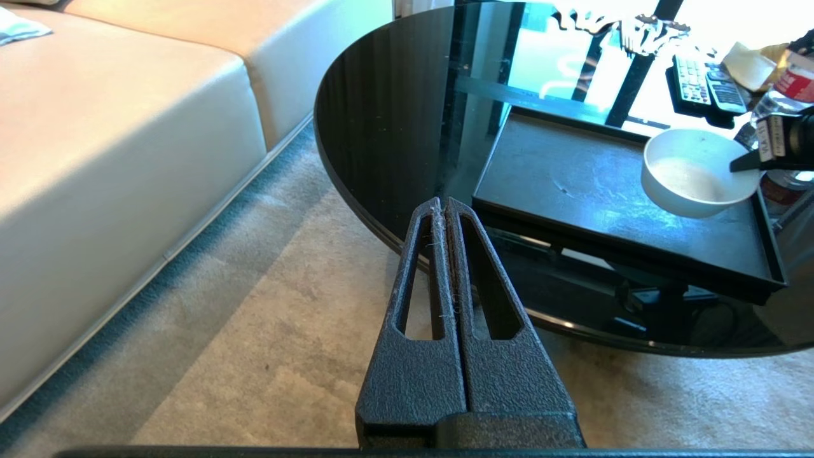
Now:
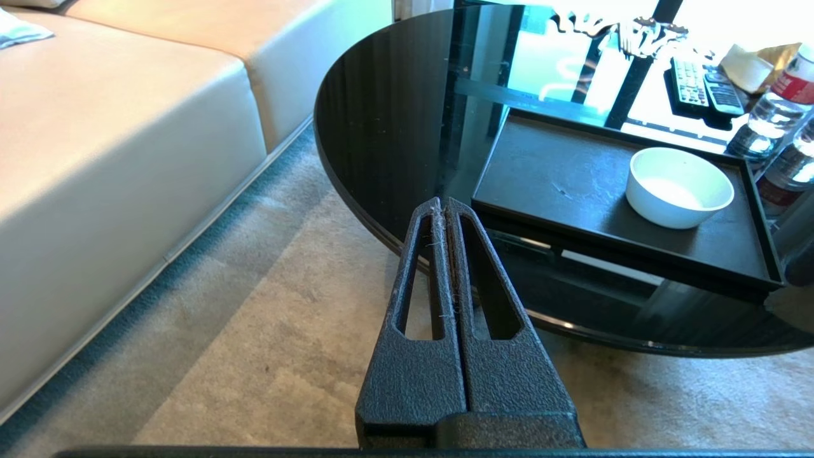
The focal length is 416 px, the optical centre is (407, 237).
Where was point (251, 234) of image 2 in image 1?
[251, 232]
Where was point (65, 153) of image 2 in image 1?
[64, 151]
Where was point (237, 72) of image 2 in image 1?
[236, 70]
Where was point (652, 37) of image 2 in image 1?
[654, 34]
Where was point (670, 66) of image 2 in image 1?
[672, 64]
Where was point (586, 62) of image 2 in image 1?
[587, 60]
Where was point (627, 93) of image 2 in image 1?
[628, 91]
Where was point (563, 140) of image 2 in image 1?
[565, 138]
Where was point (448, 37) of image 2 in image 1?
[449, 35]
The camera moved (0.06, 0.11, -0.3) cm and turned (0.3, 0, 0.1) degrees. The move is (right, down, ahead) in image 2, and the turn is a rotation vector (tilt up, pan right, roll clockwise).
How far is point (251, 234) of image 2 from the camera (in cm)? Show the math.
In image 1: (251, 232)
Lens distortion: small
Without the rotation = (251, 232) rotated by (-0.3, 0, -0.1) degrees = (251, 234)
Shift in x = 251 − 251 = 0 px, too small to triangulate
Depth ≈ 108.5 cm
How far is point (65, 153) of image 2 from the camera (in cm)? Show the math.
In image 1: (64, 151)
Lens distortion: small
Without the rotation = (64, 151) rotated by (-0.3, 0, -0.1) degrees = (64, 154)
Shift in x = 64 − 65 = -1 px, too small to triangulate
Depth ≈ 61.4 cm
